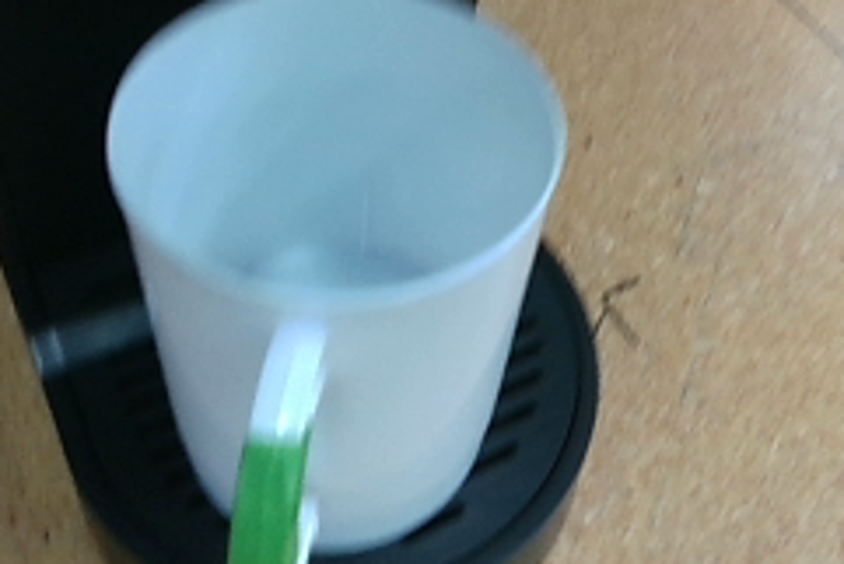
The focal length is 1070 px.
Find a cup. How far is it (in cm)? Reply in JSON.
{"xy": [334, 145], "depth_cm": 22.3}
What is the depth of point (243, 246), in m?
0.232
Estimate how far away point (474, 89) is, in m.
0.201
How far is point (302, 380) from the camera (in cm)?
14.9
